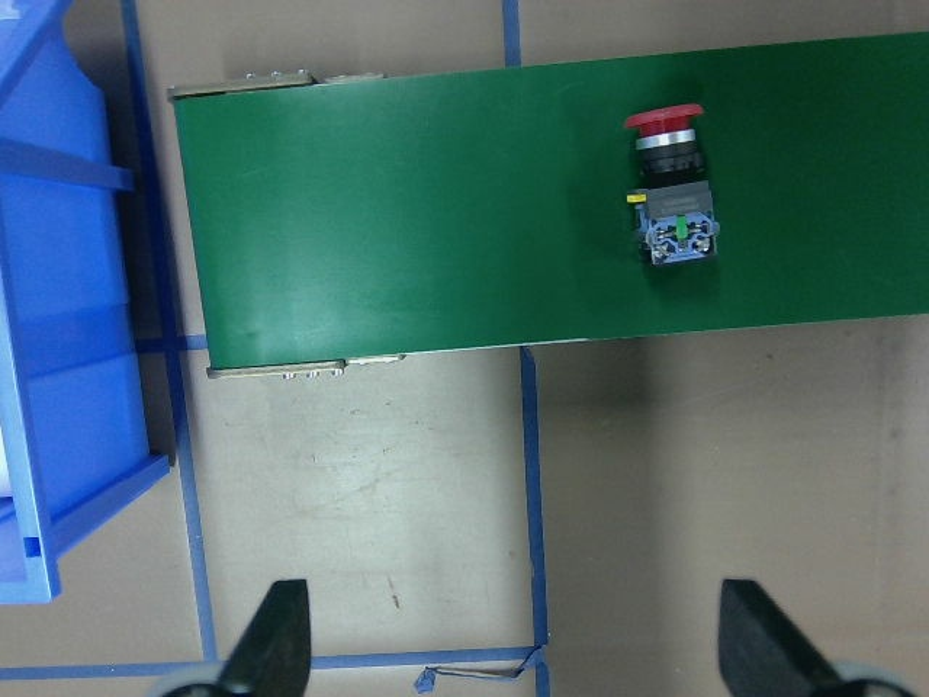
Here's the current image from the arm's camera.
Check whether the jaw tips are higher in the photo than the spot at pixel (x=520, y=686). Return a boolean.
true

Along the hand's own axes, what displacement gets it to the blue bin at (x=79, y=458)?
left 23.4cm, then down 2.8cm, then forward 21.6cm

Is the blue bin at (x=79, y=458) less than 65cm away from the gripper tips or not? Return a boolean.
true

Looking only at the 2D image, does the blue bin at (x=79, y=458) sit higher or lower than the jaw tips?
higher

